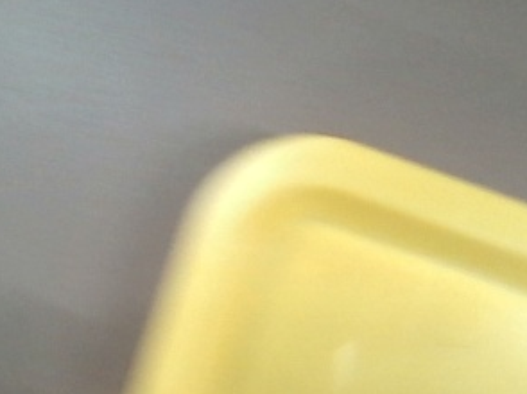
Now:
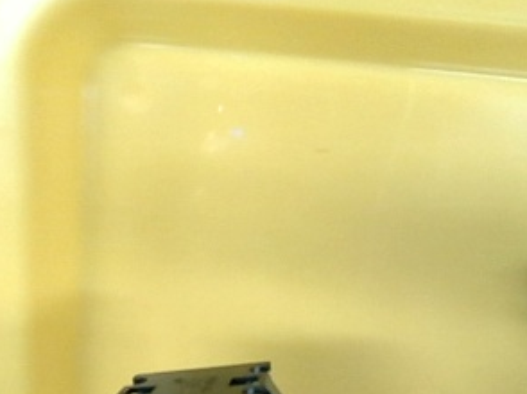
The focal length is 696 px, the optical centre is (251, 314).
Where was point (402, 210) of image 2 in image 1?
out of view
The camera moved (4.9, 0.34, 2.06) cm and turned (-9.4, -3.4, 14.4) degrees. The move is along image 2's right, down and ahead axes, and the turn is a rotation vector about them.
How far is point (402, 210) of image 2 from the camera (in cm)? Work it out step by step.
Match in image 1: out of view, so can't triangulate
Depth ≈ 21.6 cm
